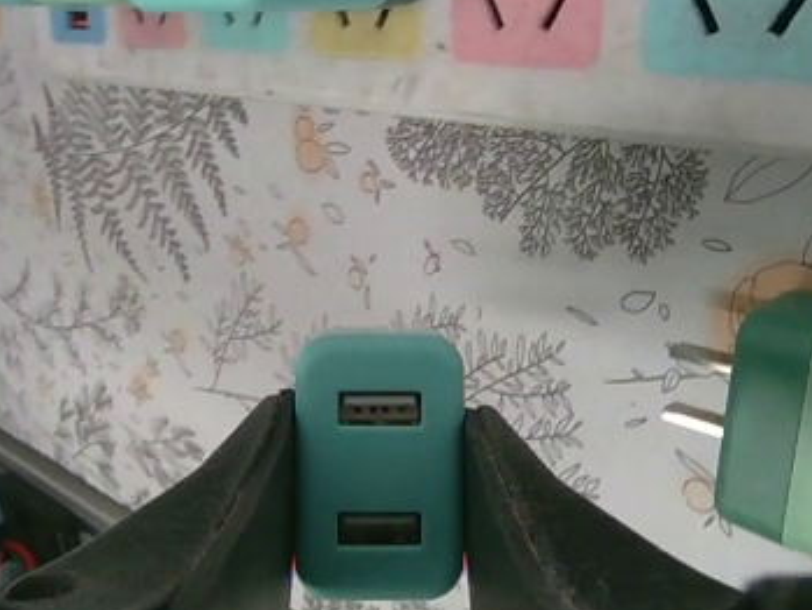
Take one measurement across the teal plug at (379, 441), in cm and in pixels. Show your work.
True size: about 4.1 cm
Edges: (379, 331), (379, 599)
Size in the image = 599 - 331 = 268 px
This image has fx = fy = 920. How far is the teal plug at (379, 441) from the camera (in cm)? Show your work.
Depth = focal length * true size / size in the image = 920 * 4.1 / 268 = 14.1 cm
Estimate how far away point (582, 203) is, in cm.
20.1
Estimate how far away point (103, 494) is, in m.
0.422
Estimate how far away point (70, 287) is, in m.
0.392
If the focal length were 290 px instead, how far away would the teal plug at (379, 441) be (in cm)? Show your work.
Depth = focal length * true size / size in the image = 290 * 4.1 / 268 = 4.4 cm
